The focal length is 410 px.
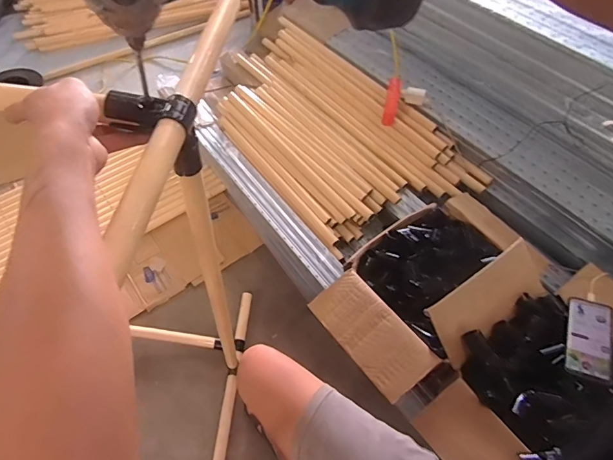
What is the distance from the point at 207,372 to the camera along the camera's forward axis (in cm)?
107.8

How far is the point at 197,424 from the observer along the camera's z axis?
102.2 centimetres

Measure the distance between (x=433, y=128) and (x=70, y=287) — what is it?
4.119 feet

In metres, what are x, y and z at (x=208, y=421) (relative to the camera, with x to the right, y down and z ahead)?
(-0.251, 0.490, 1.038)

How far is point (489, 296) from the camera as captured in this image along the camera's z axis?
2.909ft

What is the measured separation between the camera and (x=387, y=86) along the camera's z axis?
137.3 centimetres

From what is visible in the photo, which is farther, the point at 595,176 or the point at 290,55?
the point at 290,55

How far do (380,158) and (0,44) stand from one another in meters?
1.68

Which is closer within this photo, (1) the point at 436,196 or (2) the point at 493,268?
(2) the point at 493,268

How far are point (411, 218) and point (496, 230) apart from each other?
0.21m

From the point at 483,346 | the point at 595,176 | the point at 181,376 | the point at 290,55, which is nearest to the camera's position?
the point at 483,346

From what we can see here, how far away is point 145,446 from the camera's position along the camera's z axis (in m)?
0.94

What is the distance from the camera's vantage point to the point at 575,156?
1.23 m

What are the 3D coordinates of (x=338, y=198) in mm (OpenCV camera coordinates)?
(88, -89, 1185)

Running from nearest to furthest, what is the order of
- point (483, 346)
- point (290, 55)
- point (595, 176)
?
point (483, 346) → point (595, 176) → point (290, 55)

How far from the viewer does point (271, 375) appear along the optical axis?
620 mm

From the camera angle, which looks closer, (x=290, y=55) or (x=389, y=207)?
(x=389, y=207)

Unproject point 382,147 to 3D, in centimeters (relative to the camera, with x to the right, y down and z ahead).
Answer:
(23.1, -25.7, 131.2)

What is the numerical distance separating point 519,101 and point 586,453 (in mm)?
1225

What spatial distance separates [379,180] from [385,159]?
11.3 cm

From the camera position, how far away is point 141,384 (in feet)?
3.28

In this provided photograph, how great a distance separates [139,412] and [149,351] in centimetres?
14.5

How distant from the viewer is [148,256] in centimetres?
125.5
